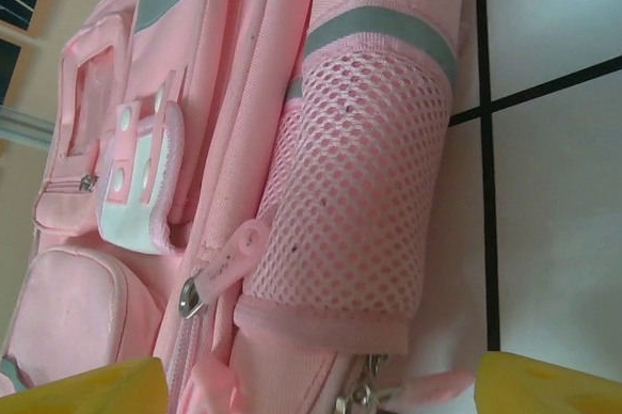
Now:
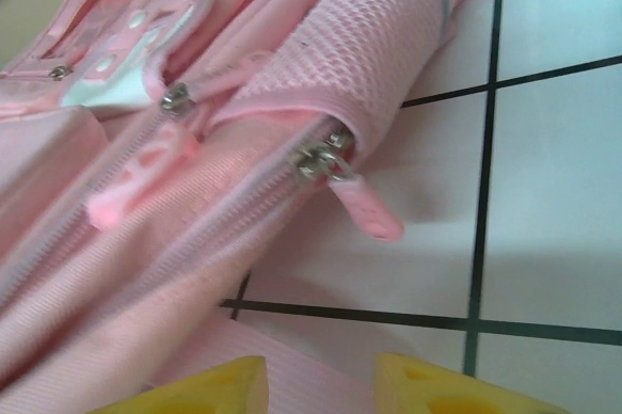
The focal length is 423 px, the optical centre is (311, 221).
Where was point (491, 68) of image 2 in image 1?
[482, 82]
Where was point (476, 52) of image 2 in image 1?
[462, 58]
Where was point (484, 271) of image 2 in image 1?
hidden
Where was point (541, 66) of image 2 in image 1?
[543, 73]
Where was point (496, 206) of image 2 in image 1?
[507, 288]
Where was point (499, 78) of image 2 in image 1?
[494, 96]
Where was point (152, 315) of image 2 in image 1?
out of view
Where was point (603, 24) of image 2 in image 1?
out of view
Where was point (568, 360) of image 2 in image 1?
out of view
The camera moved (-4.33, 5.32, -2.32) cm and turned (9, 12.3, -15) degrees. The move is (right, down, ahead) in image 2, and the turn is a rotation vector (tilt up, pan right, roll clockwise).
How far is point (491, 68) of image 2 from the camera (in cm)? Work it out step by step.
In image 1: (482, 82)
Lens distortion: small
With the camera's turn undone = (482, 82) rotated by (-9, -12.3, 15) degrees = (399, 191)
Disparity in y = 191 - 68 = 123 px
Pixels from centre = 191 - 221 = -30 px
Depth = (focal length * move down - pixels from centre * move ahead) / disparity = (423 * 5.32 - (-30) * (-2.32)) / 123 = (2250.36 - 69.6) / 123 = 2180.76 / 123 = 17.7 cm
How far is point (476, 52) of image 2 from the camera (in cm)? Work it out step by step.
In image 1: (462, 58)
Lens distortion: small
With the camera's turn undone = (462, 58) rotated by (-9, -12.3, 15) degrees = (387, 165)
Disparity in y = 165 - 52 = 113 px
Pixels from centre = 165 - 221 = -56 px
Depth = (focal length * move down - pixels from centre * move ahead) / disparity = (423 * 5.32 - (-56) * (-2.32)) / 113 = (2250.36 - 129.92) / 113 = 2120.44 / 113 = 18.8 cm
